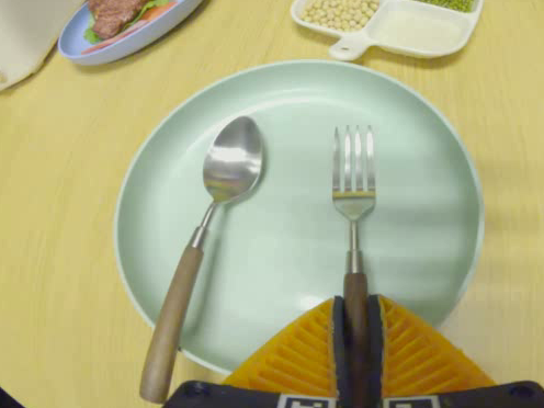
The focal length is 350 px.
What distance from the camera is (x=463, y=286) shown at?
14.3 centimetres

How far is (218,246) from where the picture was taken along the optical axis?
203 millimetres

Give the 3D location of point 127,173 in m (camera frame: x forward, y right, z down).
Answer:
(0.216, -0.095, -0.018)

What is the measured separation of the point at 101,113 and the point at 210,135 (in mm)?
136

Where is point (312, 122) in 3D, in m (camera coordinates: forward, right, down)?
(0.221, 0.025, -0.060)

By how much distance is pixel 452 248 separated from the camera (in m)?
0.161

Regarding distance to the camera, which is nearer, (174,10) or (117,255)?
(117,255)

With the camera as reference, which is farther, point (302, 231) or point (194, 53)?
point (194, 53)

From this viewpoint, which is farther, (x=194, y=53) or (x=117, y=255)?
(x=194, y=53)

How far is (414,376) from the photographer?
0.088 meters

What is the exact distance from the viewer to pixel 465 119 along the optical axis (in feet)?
0.658

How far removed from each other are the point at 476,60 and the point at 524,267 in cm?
18.5

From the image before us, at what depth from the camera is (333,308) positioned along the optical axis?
0.447 ft

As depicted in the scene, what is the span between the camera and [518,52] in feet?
0.698

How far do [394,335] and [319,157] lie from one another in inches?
5.13

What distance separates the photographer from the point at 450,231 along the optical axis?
0.543 feet

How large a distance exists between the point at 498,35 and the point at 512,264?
0.750ft
